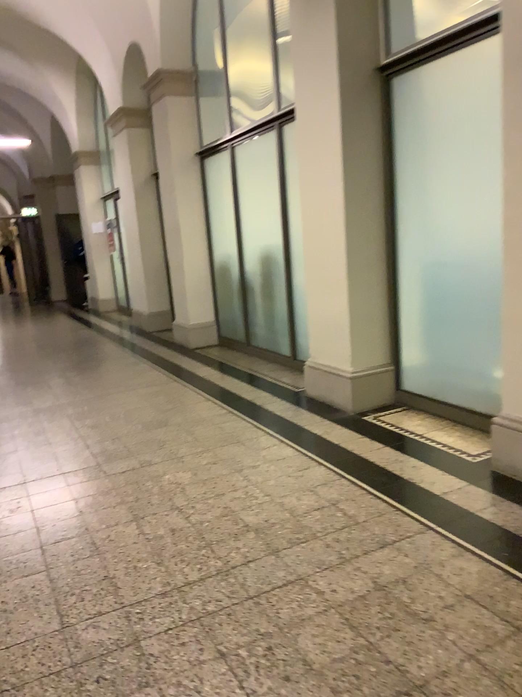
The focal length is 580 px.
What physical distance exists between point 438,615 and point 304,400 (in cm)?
249

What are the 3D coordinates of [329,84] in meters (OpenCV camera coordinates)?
(0.43, -1.59, 3.59)

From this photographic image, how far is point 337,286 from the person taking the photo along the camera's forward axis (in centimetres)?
389

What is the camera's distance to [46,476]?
3.15 meters

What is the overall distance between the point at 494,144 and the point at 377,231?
1058 millimetres

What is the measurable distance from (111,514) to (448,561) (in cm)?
147

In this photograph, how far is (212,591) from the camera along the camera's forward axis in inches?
79.8

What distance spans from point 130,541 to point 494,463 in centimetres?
173

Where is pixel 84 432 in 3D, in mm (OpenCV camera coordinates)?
(-1167, 611, 3836)

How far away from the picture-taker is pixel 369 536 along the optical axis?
2305 millimetres

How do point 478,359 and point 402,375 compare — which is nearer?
point 478,359

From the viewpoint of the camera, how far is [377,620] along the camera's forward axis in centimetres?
180

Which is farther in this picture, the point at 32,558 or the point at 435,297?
the point at 435,297

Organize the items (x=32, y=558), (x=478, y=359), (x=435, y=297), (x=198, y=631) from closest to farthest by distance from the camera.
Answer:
(x=198, y=631) < (x=32, y=558) < (x=478, y=359) < (x=435, y=297)

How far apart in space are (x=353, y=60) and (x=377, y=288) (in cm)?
145

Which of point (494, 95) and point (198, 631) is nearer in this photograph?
point (198, 631)

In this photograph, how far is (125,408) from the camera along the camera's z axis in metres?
4.36

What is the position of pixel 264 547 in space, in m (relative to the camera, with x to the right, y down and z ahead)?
(0.02, 0.81, 2.28)

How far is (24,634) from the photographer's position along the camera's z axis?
187cm

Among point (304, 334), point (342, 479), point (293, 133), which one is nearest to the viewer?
point (342, 479)

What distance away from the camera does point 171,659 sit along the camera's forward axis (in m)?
1.71

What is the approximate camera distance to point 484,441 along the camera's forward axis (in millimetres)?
3148

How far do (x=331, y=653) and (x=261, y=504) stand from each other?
3.28 feet
